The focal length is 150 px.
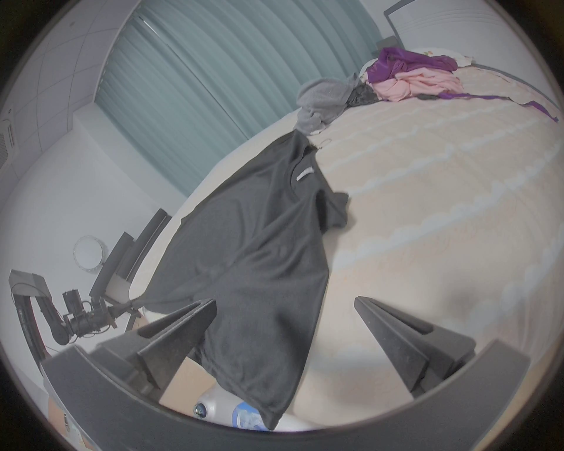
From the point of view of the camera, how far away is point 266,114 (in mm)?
1339

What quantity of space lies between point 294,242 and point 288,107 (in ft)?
5.28

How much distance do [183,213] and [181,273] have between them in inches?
22.68

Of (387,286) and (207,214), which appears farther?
(207,214)

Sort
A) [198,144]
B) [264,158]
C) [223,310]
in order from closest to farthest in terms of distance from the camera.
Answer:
[223,310]
[264,158]
[198,144]

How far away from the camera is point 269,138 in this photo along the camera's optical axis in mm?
680

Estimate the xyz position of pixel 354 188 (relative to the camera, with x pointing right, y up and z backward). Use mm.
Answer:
(86, 44, -166)

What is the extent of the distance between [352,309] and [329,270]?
3.8cm

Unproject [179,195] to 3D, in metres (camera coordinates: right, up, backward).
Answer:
(-1.775, 0.524, -2.307)

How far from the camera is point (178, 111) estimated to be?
1.32m

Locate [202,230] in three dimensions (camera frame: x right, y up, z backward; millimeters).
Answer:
(-198, -13, -357)

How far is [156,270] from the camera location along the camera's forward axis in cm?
42.4

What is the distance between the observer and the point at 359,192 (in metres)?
0.16

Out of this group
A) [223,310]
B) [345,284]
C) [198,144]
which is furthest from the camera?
[198,144]

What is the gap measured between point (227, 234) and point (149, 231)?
2.37 meters

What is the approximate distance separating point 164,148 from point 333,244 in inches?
102.76

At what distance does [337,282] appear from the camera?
11.2cm

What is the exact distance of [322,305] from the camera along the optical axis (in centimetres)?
10.7

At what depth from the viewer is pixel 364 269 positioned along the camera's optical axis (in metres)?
0.11

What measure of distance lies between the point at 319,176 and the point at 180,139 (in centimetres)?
224.4

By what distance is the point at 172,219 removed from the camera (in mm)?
904

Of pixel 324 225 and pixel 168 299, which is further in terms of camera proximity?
pixel 168 299

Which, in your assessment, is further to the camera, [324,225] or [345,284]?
[324,225]
